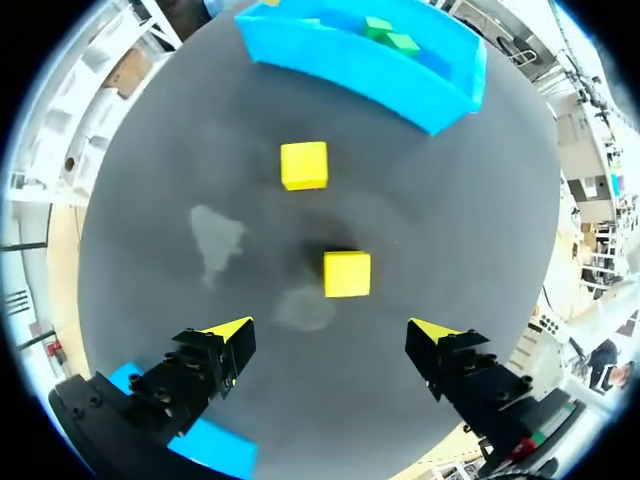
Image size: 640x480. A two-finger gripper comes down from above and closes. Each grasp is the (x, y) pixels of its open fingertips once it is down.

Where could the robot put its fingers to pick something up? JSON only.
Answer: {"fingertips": [[271, 173], [338, 169]]}

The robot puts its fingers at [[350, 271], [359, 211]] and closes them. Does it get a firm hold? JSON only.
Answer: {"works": false, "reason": "finger_hits_object"}

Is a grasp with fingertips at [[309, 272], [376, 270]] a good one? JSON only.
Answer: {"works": true}

